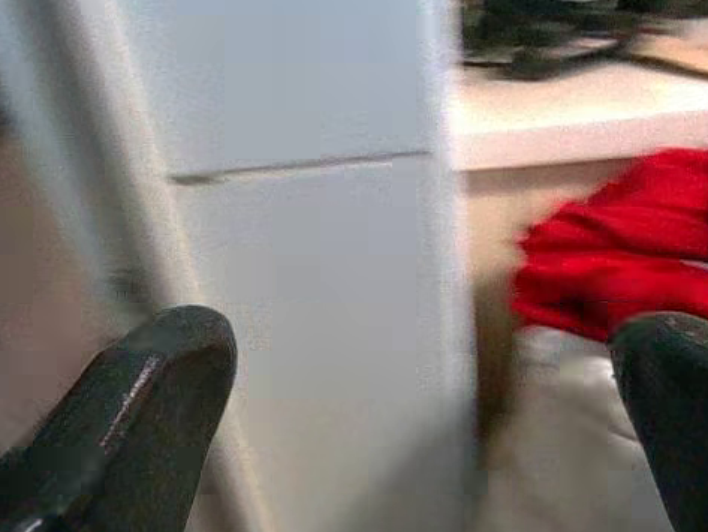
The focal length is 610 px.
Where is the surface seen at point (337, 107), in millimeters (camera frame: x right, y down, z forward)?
(-7, -69, 268)

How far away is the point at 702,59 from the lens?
0.55 m

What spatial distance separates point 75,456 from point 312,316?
10.30 inches

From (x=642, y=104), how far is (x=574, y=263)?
9.70 inches

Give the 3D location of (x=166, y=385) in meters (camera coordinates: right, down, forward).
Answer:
(-0.023, 0.015, 0.074)

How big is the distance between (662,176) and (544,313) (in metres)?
0.12

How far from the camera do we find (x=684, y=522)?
0.264ft

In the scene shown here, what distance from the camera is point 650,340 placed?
8.9cm

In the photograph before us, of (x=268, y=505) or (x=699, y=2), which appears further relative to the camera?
(x=699, y=2)

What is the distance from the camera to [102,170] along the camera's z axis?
27.7 centimetres

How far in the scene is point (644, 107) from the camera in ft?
1.58

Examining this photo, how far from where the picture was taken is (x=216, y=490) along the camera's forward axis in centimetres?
38.0

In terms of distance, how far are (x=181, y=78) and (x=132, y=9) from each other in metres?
0.03

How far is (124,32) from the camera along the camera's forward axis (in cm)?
25.3

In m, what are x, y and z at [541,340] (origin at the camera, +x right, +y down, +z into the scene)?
(0.094, 0.038, 0.301)

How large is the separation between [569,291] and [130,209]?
0.709 feet

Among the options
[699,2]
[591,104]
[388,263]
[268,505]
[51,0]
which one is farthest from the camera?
[699,2]

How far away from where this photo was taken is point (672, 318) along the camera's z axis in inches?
3.50

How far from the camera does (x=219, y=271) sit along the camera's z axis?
31.0 cm

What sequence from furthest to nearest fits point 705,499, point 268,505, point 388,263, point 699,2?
point 699,2 → point 268,505 → point 388,263 → point 705,499

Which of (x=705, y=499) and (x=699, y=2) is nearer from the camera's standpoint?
(x=705, y=499)

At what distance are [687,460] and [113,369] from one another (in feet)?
0.24

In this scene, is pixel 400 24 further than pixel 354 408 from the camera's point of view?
No
